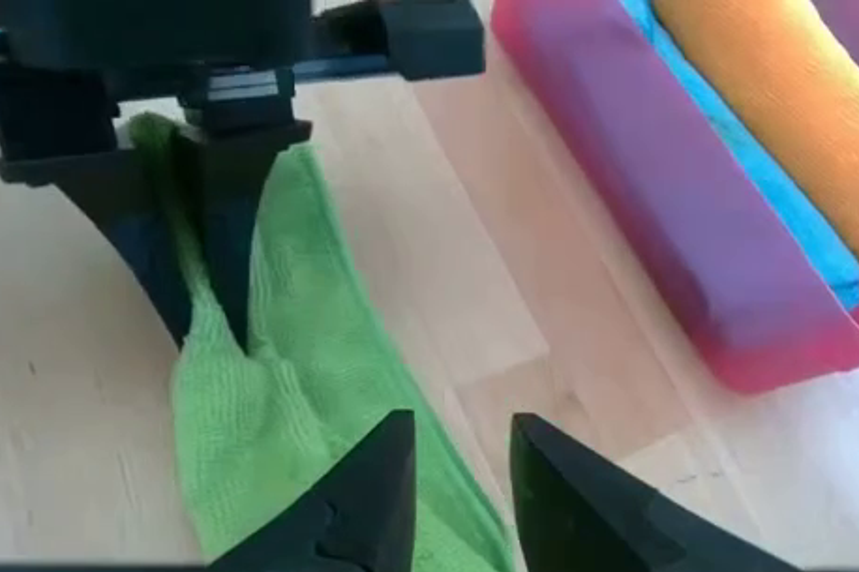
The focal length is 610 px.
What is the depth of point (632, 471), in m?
0.076
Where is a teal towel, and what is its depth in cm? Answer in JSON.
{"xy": [837, 265], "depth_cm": 26.1}
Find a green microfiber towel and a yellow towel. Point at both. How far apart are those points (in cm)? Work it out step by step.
Green microfiber towel: pixel (278, 404), depth: about 19.2 cm
Yellow towel: pixel (762, 47), depth: about 28.5 cm
Difference across the image: about 26.2 cm
Depth difference = 28.5 - 19.2 = 9.3 cm
Straight-line distance = sqrt(difference across the image^2 + depth difference^2) = sqrt(26.2^2 + 9.3^2) = 27.8 cm
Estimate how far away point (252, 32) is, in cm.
10.7
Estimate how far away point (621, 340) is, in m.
0.253
